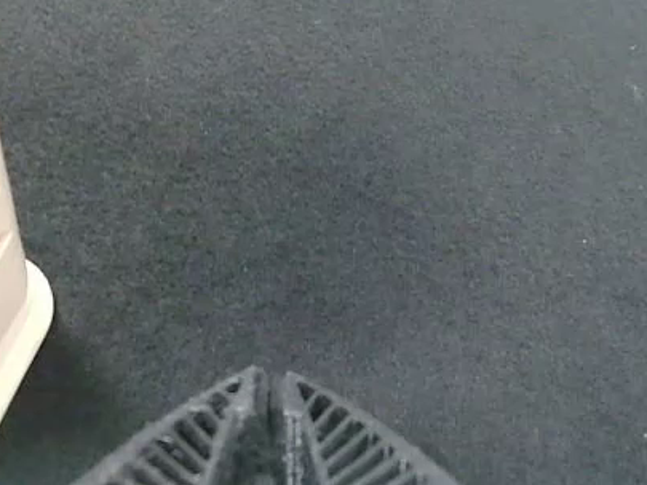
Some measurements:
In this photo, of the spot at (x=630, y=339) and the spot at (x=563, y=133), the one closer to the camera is the spot at (x=630, y=339).
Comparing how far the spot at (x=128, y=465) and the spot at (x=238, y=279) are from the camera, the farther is the spot at (x=238, y=279).
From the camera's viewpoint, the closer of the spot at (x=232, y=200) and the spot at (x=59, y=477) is the spot at (x=59, y=477).
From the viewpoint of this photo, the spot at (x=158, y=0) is 27 cm away.
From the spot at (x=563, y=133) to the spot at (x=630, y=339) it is 9 cm.
